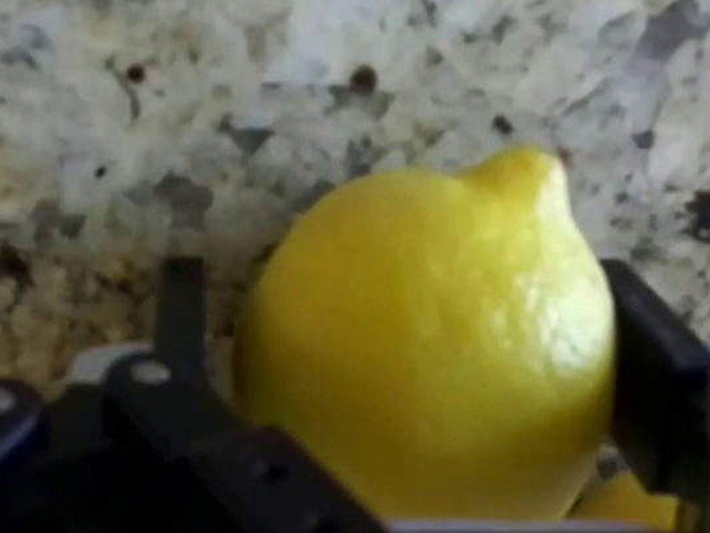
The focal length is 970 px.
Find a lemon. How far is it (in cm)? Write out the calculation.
Location: (422, 348)
Edge pixels: (236, 333), (614, 333)
Apparent size = 614 - 236 = 378 px
Actual size ≈ 5.5 cm
Distance = focal length × actual size / apparent size = 970 × 5.5 / 378 = 14.1 cm
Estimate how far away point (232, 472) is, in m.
0.095
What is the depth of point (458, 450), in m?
0.134
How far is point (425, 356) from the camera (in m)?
0.132
